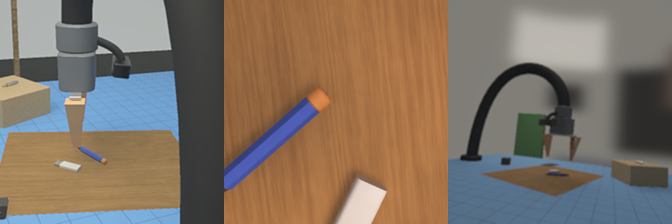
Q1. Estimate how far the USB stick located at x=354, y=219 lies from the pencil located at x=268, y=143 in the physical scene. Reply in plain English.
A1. They're about 2.3 inches apart.

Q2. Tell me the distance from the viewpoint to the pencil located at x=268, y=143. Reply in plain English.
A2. Somewhere near 6.4 inches.

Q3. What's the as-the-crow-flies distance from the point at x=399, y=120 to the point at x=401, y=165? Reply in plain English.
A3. They're about 1.0 inches apart.

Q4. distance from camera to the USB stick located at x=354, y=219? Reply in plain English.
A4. Maybe 6.8 inches.

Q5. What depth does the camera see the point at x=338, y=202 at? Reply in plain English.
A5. The depth is 7.0 inches.

